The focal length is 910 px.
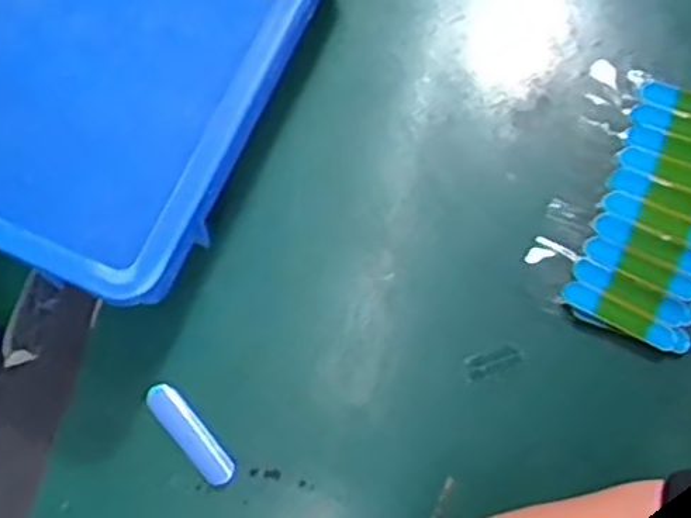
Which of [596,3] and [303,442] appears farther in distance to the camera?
[596,3]

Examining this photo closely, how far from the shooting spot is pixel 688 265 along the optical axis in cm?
50.4

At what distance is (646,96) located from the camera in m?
0.541

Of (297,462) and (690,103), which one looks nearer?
(297,462)

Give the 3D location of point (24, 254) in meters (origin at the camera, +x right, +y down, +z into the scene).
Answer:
(-0.150, -0.002, 0.423)

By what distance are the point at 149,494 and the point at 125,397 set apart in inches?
2.07

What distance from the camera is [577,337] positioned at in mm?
488

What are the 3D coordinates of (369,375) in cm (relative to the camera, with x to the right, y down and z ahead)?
(1.3, 6.1, 48.1)

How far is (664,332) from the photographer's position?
491mm

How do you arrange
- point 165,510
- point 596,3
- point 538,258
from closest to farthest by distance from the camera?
point 165,510 < point 538,258 < point 596,3

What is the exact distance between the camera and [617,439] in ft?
1.570

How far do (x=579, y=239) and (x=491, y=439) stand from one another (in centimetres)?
12.3

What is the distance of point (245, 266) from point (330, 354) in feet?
0.216

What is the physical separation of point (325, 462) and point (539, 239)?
6.68 inches

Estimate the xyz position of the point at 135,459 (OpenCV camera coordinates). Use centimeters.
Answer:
(-10.7, 10.2, 46.3)

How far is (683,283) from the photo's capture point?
49.9 centimetres

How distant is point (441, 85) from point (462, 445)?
21.0cm

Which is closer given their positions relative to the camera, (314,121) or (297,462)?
(297,462)

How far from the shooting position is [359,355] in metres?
0.485

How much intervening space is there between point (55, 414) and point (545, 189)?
29.5cm

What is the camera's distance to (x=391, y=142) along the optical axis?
20.33 inches

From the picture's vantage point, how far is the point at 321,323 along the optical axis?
1.601 feet

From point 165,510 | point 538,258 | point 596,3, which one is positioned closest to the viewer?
point 165,510
